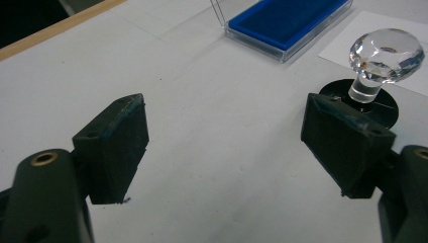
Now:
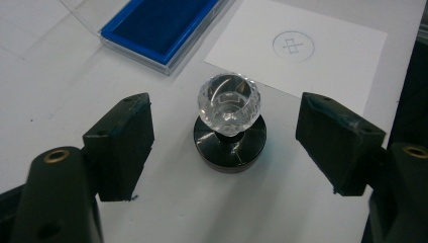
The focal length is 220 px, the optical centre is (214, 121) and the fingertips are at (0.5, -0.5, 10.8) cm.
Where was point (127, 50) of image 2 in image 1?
[249, 37]
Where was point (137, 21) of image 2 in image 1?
[260, 18]
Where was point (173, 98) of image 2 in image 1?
[286, 80]
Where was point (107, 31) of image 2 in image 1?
[233, 23]
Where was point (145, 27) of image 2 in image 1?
[267, 23]
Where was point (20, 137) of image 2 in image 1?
[150, 89]
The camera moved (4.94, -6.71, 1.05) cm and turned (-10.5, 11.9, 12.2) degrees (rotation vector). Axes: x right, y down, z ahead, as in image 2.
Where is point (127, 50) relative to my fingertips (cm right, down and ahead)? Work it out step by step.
Same point in image 1: (249, 37)
Lens distortion: small
Corrected for the turn = (249, 37) rotated by (10.5, -11.9, -12.2) degrees = (180, -14)
Shift in y = -14 - 50 = -64 px
Pixels from centre = -14 - 121 = -135 px
Depth = (focal length * move down - pixels from centre * move ahead) / shift = (220 * (-6.71) - (-135) * 1.05) / (-64) = (-1476.2 - (-141.75)) / (-64) = -1334.45 / (-64) = 20.9 cm
Right of the camera ~ -8.3 cm
Down from the camera ~ -6.9 cm
Offset = (right, down, depth) - fingertips = (-8.3, -6.9, 20.9) - (0.5, -0.5, 10.8) = (-8.8, -6.4, 10.1) cm
Would the fingertips close on that exact spot? no
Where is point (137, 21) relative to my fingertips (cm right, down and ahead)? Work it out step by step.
Same point in image 1: (260, 18)
Lens distortion: small
Corrected for the turn = (260, 18) rotated by (10.5, -11.9, -12.2) degrees = (187, -38)
Shift in y = -38 - 21 = -59 px
Pixels from centre = -38 - 121 = -159 px
Depth = (focal length * move down - pixels from centre * move ahead) / shift = (220 * (-6.71) - (-159) * 1.05) / (-59) = (-1476.2 - (-166.95)) / (-59) = -1309.25 / (-59) = 22.2 cm
Right of the camera = (x - centre x) * depth / focal length = (137 - 214) * 22.2 / 220 = -7.8 cm
Down from the camera = (y - centre y) * depth / focal length = (21 - 121) * 22.2 / 220 = -10.1 cm
Offset = (right, down, depth) - fingertips = (-7.8, -10.1, 22.2) - (0.5, -0.5, 10.8) = (-8.3, -9.6, 11.4) cm
Would the fingertips close on that exact spot? no
